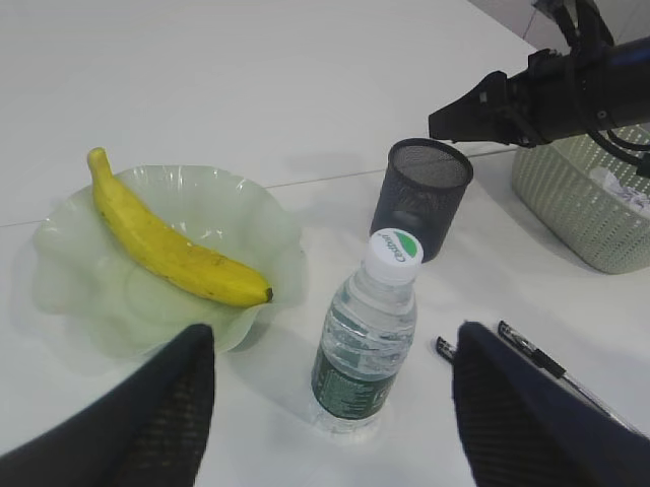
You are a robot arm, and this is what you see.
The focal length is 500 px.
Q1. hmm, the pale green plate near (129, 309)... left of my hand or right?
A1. Left

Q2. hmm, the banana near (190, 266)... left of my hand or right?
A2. Left

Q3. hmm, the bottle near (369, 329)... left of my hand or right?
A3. Right

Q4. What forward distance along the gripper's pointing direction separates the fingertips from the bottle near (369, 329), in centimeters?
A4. 15.7 cm

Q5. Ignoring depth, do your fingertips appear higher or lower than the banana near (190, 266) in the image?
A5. Lower

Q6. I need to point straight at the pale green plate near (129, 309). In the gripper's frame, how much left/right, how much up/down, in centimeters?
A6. Left: 17.2 cm, then down: 14.7 cm

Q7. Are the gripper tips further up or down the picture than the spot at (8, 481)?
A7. Up

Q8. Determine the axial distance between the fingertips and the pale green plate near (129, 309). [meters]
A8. 0.272 m

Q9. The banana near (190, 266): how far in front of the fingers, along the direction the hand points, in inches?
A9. 11.3 in

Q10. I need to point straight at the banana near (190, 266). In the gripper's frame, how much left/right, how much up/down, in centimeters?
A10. Left: 12.1 cm, then down: 11.2 cm

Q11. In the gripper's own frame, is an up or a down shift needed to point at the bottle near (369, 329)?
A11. Down

